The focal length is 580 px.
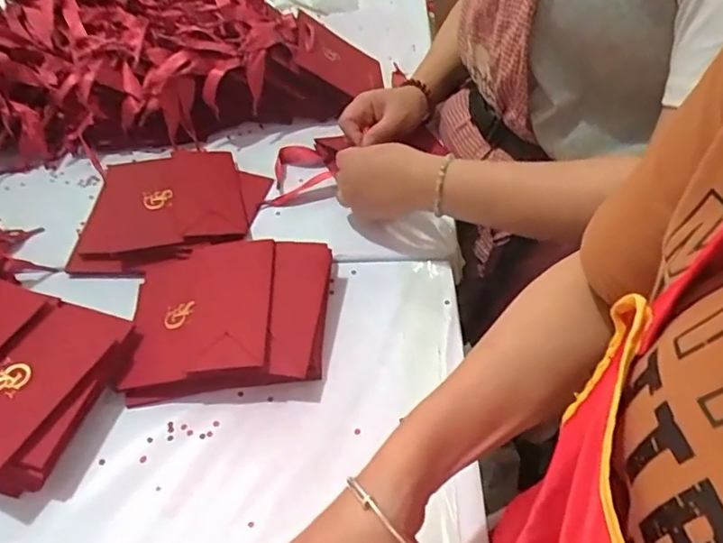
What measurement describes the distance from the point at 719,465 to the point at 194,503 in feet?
1.278

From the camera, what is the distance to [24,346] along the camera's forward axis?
481 mm

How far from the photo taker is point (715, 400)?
161 millimetres

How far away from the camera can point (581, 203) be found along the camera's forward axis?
1.607ft

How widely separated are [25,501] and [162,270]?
23.2cm

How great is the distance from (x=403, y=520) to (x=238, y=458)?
21.3 cm

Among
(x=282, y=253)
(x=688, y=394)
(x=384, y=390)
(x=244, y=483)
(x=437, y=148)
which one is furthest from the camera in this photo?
(x=437, y=148)

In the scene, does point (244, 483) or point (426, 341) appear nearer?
point (244, 483)

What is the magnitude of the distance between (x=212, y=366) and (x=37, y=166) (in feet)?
1.412

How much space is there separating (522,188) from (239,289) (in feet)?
0.882

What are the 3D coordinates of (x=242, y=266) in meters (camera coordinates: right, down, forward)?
(-0.112, -0.005, 0.549)

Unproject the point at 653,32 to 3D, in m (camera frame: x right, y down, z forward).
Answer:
(0.229, -0.187, 0.455)

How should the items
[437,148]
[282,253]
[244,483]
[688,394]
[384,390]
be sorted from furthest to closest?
1. [437,148]
2. [282,253]
3. [384,390]
4. [244,483]
5. [688,394]

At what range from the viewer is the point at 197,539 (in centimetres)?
42.8

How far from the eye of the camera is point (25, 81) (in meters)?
0.712

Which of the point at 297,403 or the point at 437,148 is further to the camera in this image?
the point at 437,148

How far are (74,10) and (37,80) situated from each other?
0.748 ft

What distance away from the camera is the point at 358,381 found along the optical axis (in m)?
0.502

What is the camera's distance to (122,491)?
455 millimetres

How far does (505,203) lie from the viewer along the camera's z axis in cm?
50.7

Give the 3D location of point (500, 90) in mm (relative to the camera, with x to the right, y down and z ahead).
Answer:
(136, -176, 565)

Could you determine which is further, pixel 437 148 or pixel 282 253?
pixel 437 148

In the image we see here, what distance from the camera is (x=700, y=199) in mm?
209
